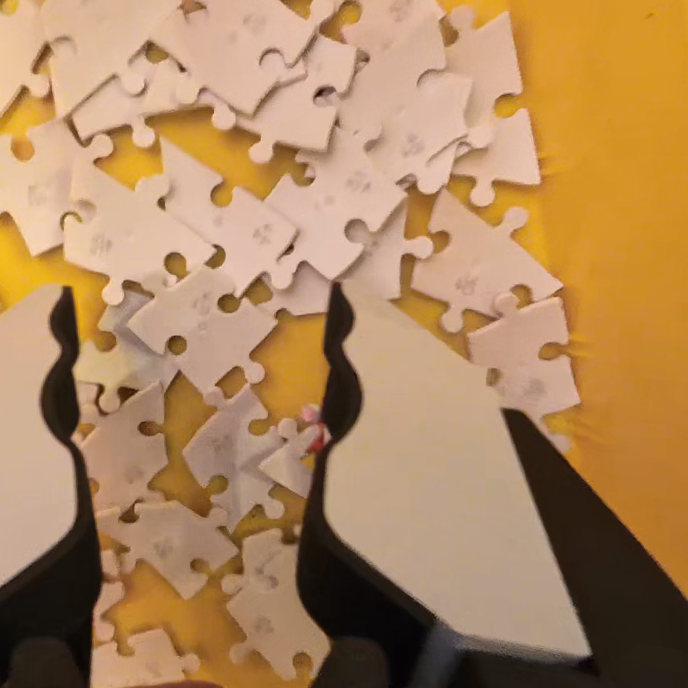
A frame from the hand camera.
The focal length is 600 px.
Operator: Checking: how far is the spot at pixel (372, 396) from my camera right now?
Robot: 96 millimetres
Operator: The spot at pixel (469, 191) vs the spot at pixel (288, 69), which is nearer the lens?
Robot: The spot at pixel (288, 69)
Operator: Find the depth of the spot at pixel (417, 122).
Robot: 147 millimetres
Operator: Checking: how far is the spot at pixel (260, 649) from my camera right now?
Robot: 170 millimetres
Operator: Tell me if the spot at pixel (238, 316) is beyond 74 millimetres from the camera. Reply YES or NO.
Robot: YES
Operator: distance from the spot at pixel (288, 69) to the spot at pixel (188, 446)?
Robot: 97 millimetres
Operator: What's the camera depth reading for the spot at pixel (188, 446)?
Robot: 155 millimetres
